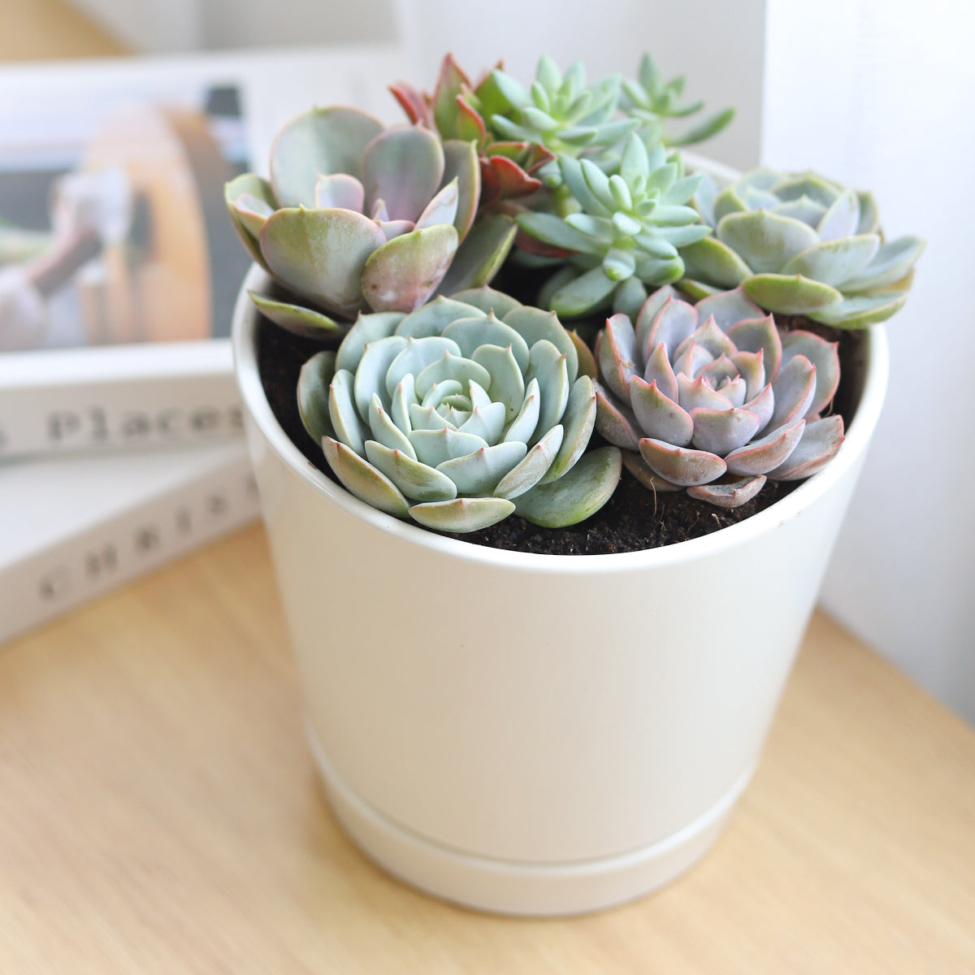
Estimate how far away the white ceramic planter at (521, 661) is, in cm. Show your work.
Endpoints: (237, 383), (886, 383)
True size ≈ 24.6 cm
Size in the image = 886 - 237 = 649 px
Focal length ≈ 1120 px
Distance from the camera = focal length * true size / size in the image = 1120 * 24.6 / 649 = 42.5 cm
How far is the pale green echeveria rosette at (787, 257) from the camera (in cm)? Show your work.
Endpoints: (694, 198), (921, 253)
True size ≈ 9.1 cm
Size in the image = sqrt((921 - 694)^2 + (253 - 198)^2) = 234 px
Distance from the camera = focal length * true size / size in the image = 1120 * 9.1 / 234 = 43.6 cm
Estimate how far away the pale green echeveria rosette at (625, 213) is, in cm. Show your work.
Endpoints: (524, 229), (699, 177)
True size ≈ 6.9 cm
Size in the image = sqrt((699 - 524)^2 + (229 - 177)^2) = 183 px
Distance from the camera = focal length * true size / size in the image = 1120 * 6.9 / 183 = 42.2 cm
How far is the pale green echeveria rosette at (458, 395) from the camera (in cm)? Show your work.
Endpoints: (297, 409), (595, 409)
True size ≈ 10.0 cm
Size in the image = 595 - 297 = 298 px
Distance from the camera = focal length * true size / size in the image = 1120 * 10.0 / 298 = 37.6 cm
